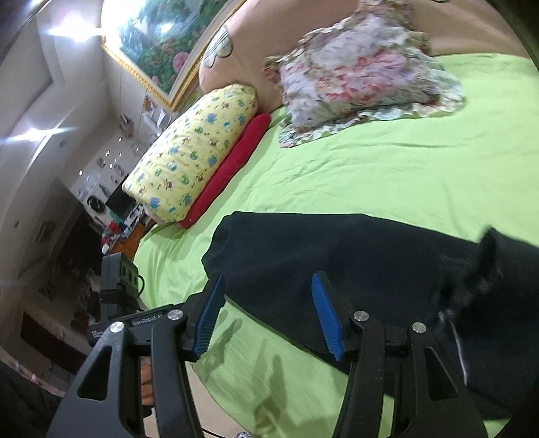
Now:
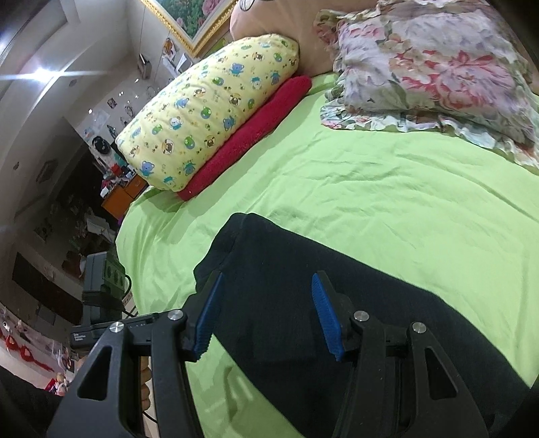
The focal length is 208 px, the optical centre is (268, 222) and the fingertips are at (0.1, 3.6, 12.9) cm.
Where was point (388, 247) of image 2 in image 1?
[327, 204]
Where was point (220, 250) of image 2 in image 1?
[219, 240]
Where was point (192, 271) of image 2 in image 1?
[201, 266]
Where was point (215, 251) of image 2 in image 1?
[215, 242]
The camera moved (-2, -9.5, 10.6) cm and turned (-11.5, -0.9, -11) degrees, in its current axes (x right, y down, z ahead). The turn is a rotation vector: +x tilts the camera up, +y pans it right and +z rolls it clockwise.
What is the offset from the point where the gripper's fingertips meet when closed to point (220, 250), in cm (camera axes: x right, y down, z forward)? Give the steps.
In image 1: (219, 240)
Lens distortion: small
Without the rotation = (219, 240) rotated by (11.5, 0.9, 11) degrees = (224, 189)
Shift in y = 189 - 250 = -61 px
Pixels from centre = 189 - 222 = -33 px
Depth = (focal length * move down - pixels from centre * move ahead) / shift = (208 * (-9.5) - (-33) * 10.6) / (-61) = (-1976 - (-349.8)) / (-61) = -1626.2 / (-61) = 26.7 cm
Right of the camera ~ -6.3 cm
Down from the camera ~ 3.7 cm
From the fingertips = (right, down, depth) - fingertips = (-6.3, 3.7, 26.7) - (0.1, 3.6, 12.9) = (-6.4, 0.1, 13.8) cm
Would closing now pinch that exact spot? no
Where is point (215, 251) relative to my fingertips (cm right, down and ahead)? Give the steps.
In image 1: (215, 242)
Lens distortion: small
Without the rotation = (215, 242) rotated by (11.5, 0.9, 11) degrees = (219, 190)
Shift in y = 190 - 251 = -61 px
Pixels from centre = 190 - 222 = -32 px
Depth = (focal length * move down - pixels from centre * move ahead) / shift = (208 * (-9.5) - (-32) * 10.6) / (-61) = (-1976 - (-339.2)) / (-61) = -1636.8 / (-61) = 26.8 cm
Right of the camera ~ -7.1 cm
Down from the camera ~ 3.9 cm
From the fingertips = (right, down, depth) - fingertips = (-7.1, 3.9, 26.8) - (0.1, 3.6, 12.9) = (-7.2, 0.3, 13.9) cm
Would closing now pinch that exact spot? no
